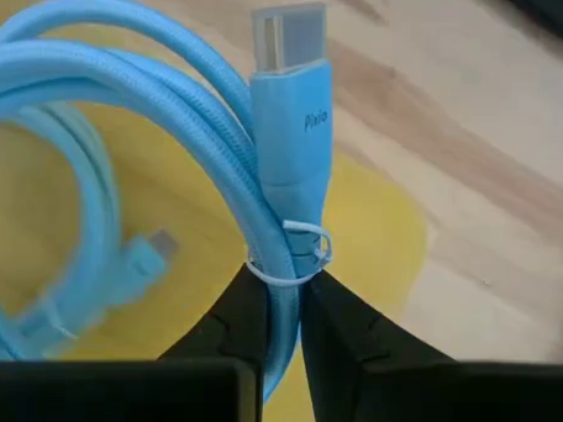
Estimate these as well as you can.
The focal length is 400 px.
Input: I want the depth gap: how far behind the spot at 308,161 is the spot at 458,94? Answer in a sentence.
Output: Seen from the camera, the spot at 458,94 lies further off than the spot at 308,161 by about 14 cm.
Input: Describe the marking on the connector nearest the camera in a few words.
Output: The word "Pixio" in dark letters
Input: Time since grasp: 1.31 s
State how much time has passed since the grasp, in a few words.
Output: 1.31 s
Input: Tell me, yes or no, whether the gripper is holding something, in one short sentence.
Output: Yes, the gripper is holding something.
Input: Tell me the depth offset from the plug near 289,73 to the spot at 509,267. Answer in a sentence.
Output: The camera's distance to the spot at 509,267 is greater than its distance to the plug near 289,73 by 16 cm.
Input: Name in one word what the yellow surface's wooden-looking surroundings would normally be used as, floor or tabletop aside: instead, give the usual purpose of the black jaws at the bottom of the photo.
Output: Gripping
